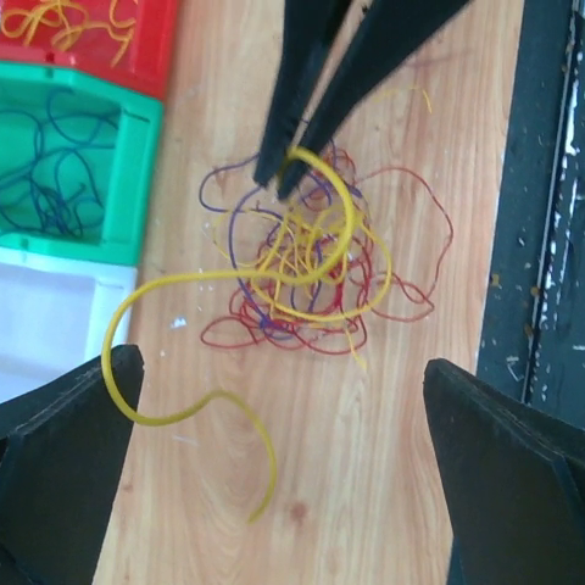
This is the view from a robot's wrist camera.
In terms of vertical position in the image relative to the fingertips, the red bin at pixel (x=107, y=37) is further up.
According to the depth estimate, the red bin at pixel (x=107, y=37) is 16.2in from the camera.
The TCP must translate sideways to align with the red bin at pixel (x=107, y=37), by 5.7in to the left.
